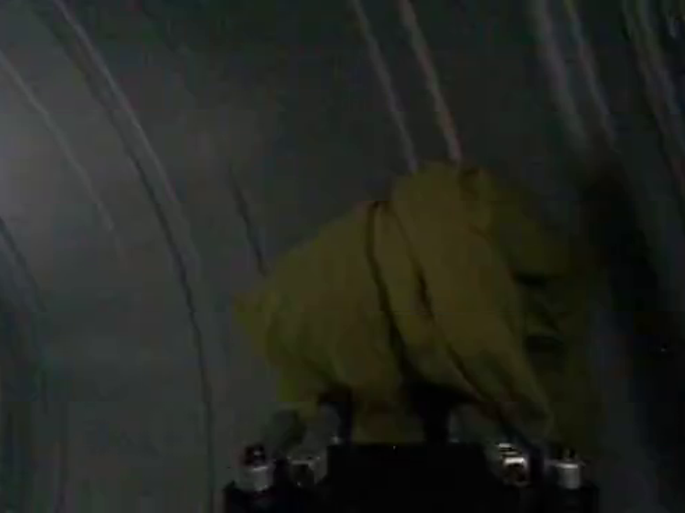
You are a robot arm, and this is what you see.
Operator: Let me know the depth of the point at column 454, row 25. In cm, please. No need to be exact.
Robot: 19 cm
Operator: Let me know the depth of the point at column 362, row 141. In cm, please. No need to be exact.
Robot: 20 cm
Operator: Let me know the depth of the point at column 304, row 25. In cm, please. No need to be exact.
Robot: 20 cm
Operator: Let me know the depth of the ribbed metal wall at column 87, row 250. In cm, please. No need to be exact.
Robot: 24 cm
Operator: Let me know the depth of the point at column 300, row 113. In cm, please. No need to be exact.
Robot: 21 cm
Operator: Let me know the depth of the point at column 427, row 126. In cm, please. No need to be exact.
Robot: 20 cm
